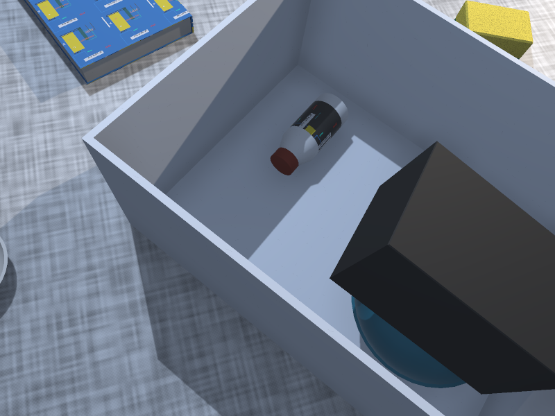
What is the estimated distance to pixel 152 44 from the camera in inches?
21.84

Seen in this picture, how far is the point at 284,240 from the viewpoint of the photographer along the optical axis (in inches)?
18.82

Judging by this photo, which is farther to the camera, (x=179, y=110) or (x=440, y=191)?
(x=179, y=110)

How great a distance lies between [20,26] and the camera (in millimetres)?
559

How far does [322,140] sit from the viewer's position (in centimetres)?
49.5

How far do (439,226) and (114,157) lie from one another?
9.35 inches

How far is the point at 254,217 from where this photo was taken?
1.592 ft

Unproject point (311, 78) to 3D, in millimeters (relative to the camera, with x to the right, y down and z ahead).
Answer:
(44, -167, 569)

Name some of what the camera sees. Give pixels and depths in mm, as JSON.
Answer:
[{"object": "box", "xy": [458, 274], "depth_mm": 306}, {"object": "sponge", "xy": [498, 26], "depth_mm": 592}, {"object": "bottle", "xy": [309, 133], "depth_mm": 484}]

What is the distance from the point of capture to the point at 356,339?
0.444 meters

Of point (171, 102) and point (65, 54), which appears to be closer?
point (171, 102)

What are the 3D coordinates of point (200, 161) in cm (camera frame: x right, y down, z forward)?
(-8.8, -5.4, 50.6)

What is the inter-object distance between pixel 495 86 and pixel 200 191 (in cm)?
31.6

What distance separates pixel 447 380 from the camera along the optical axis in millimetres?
398

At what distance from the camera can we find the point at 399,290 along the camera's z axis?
12.75 inches

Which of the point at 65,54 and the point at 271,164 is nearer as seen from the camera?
the point at 271,164

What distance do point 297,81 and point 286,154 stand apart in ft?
0.448

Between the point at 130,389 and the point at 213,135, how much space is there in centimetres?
27.1
